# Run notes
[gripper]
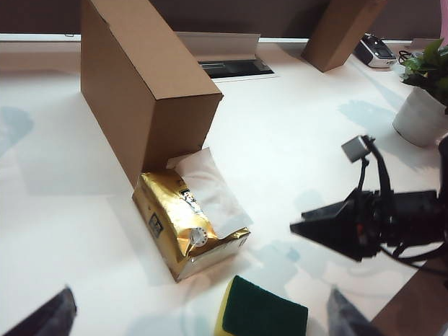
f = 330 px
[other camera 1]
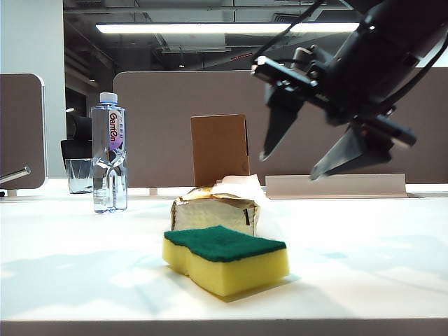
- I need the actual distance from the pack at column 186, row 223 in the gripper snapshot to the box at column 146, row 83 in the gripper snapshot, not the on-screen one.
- 16.8 centimeters
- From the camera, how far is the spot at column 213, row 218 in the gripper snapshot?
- 41.2 centimeters
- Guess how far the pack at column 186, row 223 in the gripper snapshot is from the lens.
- 39.4 centimeters
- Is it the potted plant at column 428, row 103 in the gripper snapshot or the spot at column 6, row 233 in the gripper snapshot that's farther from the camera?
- The potted plant at column 428, row 103 in the gripper snapshot
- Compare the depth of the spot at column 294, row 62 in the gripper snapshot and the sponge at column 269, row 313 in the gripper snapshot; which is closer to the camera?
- The sponge at column 269, row 313 in the gripper snapshot
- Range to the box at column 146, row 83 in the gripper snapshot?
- 36.4 centimeters
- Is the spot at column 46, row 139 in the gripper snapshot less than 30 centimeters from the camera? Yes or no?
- No
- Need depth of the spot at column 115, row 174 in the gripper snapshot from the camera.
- 48.3 centimeters
